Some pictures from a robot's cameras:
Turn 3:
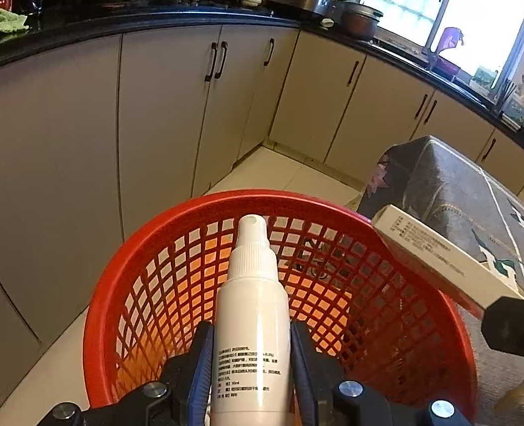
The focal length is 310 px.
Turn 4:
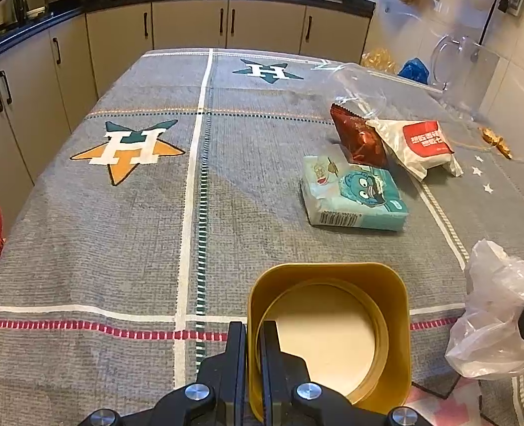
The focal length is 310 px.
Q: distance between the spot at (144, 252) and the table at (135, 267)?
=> 1.2 cm
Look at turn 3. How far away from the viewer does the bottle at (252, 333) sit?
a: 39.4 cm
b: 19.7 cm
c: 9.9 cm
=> c
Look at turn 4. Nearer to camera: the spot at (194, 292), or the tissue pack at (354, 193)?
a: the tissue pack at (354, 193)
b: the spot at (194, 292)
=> b
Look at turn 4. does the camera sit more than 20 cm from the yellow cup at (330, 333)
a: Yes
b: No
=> b
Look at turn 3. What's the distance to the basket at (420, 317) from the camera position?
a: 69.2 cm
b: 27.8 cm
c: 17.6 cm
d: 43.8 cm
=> c
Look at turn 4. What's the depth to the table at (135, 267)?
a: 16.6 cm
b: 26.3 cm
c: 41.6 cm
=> a
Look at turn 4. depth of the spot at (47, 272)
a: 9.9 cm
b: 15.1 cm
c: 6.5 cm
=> b
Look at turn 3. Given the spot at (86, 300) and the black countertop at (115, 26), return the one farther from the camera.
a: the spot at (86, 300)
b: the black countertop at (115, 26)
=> a
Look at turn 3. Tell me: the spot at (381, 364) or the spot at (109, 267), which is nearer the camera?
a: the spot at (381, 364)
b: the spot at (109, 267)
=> b
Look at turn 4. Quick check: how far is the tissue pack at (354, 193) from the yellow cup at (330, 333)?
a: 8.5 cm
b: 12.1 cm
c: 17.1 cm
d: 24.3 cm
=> b
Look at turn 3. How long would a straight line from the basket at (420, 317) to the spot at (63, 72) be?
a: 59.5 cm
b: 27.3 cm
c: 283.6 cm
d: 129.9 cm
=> a
